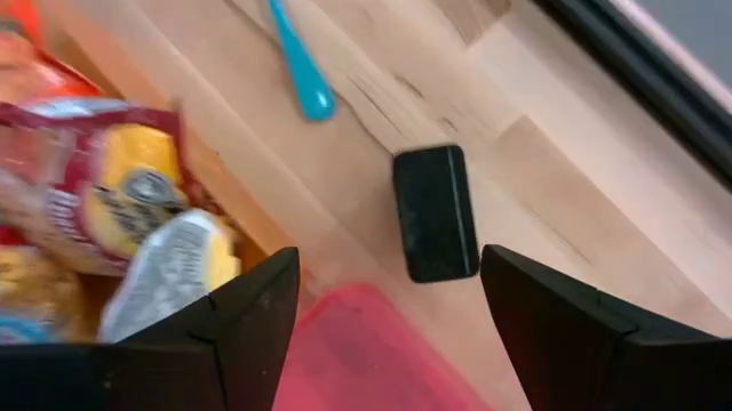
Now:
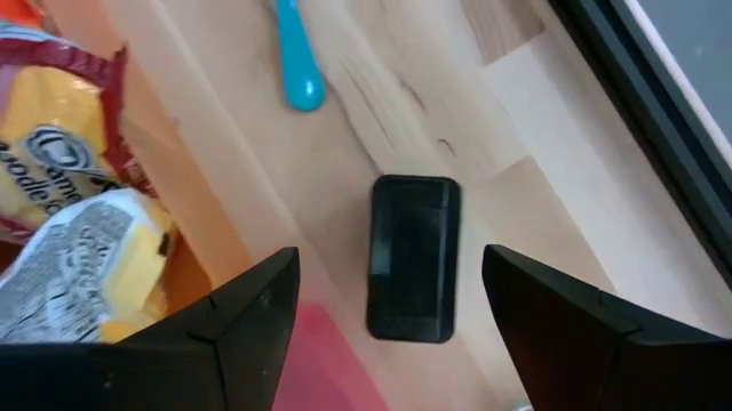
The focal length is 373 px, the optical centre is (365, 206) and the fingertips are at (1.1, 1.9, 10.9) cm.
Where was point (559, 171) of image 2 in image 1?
[554, 124]
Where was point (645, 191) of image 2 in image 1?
[639, 129]
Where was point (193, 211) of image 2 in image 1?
[249, 220]
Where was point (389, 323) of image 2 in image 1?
[427, 267]
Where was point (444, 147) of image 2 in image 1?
[445, 125]
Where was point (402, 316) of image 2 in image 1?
[436, 260]
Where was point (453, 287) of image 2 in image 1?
[473, 230]
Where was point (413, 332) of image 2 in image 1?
[447, 272]
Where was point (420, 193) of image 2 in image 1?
[431, 161]
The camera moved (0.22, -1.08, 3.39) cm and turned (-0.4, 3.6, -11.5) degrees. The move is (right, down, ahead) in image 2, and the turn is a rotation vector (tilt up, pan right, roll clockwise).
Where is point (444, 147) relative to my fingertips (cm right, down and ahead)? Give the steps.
Same point in image 1: (445, 125)
Lens distortion: small
With the camera's turn undone = (445, 125) rotated by (0.4, -3.6, 11.5) degrees = (436, 138)
Shift in y = 138 − 147 = -9 px, too small to triangulate
Depth by eye ≈ 21.7 cm
Right of the camera = (x − centre x) × depth ÷ focal length = (444 − 365) × 21.7 ÷ 373 = 4.6 cm
Down from the camera = (y − centre y) × depth ÷ focal length = (147 − 206) × 21.7 ÷ 373 = -3.4 cm
From the fingertips = (right, down, depth) − fingertips = (4.6, -3.4, 21.7) − (1.1, 1.9, 10.9) = (3.5, -5.3, 10.8) cm
If I closed now, would that point be between the fingertips? no
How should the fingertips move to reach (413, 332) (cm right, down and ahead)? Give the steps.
Same point in image 1: (447, 272)
Lens distortion: small
With the camera's turn undone = (447, 272) rotated by (0.4, -3.6, 11.5) degrees = (409, 281)
Shift in y = 281 − 332 = -51 px
Pixels from centre = 281 − 206 = 75 px
Depth = (focal length × move down − pixels from centre × move ahead) ÷ shift = (373 × (-1.08) − 75 × 3.39) ÷ (-51) = (-402.84 − 254.25) ÷ (-51) = -657.09 ÷ (-51) = 12.9 cm
Right of the camera = (x − centre x) × depth ÷ focal length = (413 − 365) × 12.9 ÷ 373 = 1.7 cm
Down from the camera = (y − centre y) × depth ÷ focal length = (332 − 206) × 12.9 ÷ 373 = 4.4 cm
From the fingertips = (right, down, depth) − fingertips = (1.7, 4.4, 12.9) − (1.1, 1.9, 10.9) = (0.6, 2.5, 2.0) cm
If I closed now, would that point be between the fingertips? no
